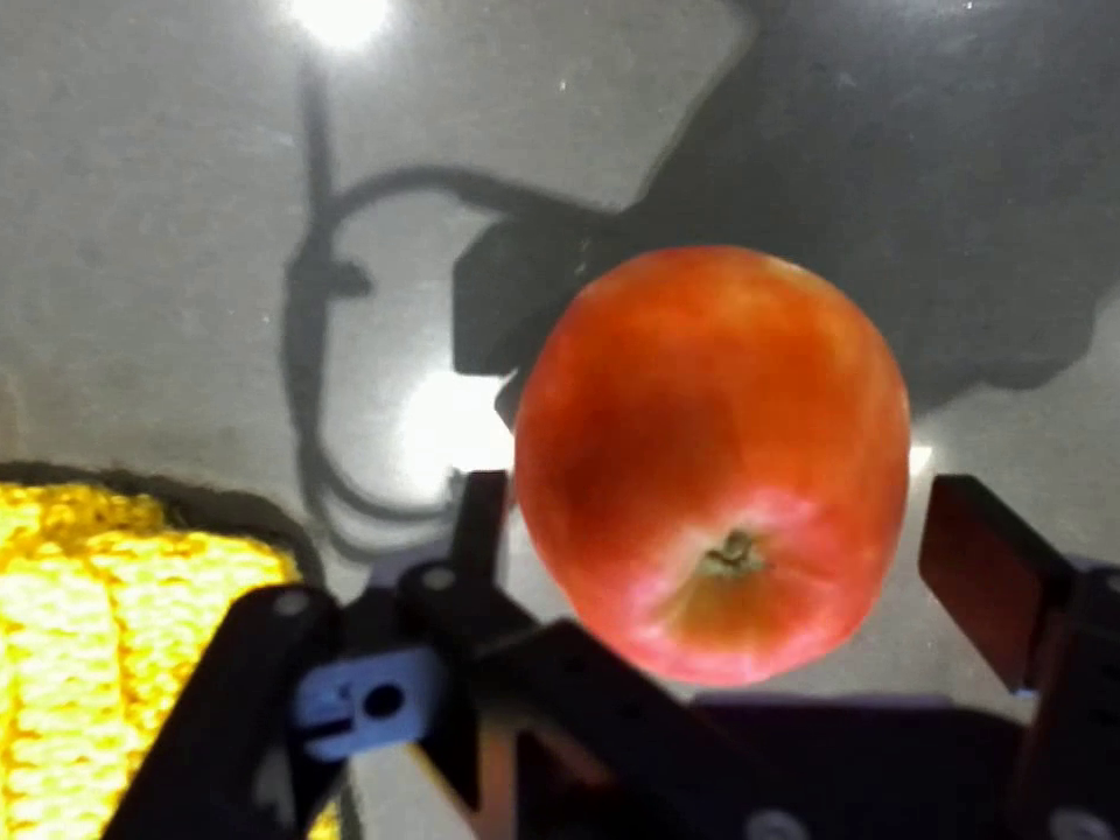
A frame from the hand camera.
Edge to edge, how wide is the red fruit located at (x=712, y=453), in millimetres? Around 72 mm
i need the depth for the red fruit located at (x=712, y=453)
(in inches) Around 5.6 in
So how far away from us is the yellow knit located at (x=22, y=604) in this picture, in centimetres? Around 20.6 cm
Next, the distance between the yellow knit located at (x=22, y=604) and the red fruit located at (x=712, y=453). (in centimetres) Around 17.3 cm
